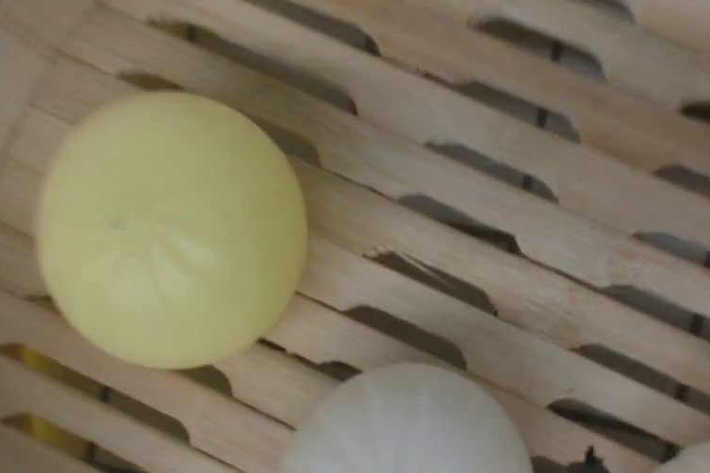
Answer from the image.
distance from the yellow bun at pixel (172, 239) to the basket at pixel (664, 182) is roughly 105 millimeters
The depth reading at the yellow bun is 170 millimeters.
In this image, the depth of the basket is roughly 190 millimeters.
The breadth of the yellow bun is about 54 millimeters.
